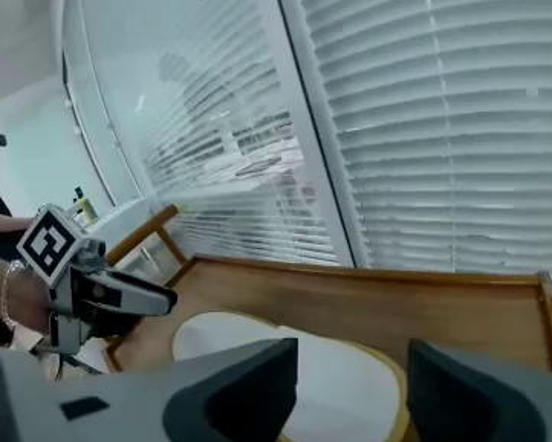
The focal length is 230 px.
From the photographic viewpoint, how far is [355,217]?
351 millimetres

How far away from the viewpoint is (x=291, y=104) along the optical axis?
321mm

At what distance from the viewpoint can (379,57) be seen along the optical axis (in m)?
0.22

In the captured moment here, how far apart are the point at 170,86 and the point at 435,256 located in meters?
0.70

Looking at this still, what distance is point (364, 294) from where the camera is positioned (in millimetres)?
262

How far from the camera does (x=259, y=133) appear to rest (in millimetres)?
424

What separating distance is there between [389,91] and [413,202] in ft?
0.50

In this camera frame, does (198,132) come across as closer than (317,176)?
No

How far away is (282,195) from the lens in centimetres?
47.0

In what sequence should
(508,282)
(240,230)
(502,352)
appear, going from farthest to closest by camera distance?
(240,230)
(508,282)
(502,352)

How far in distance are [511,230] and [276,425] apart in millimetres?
324

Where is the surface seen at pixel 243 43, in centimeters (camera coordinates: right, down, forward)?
(-6.9, -28.9, 34.5)

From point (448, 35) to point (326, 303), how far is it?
34.6 centimetres

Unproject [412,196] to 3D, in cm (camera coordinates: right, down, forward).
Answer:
(18.3, -3.6, 27.5)

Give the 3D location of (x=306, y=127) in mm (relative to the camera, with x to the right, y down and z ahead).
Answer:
(39, -136, 325)

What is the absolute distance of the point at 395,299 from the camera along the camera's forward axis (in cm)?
23.2

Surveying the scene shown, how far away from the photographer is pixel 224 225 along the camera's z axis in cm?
72.7

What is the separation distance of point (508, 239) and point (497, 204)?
0.183ft

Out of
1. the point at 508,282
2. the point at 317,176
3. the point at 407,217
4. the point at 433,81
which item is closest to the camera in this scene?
the point at 508,282

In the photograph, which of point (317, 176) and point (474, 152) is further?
point (317, 176)

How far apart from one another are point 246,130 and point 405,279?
1.252ft

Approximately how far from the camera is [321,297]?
29.7 cm
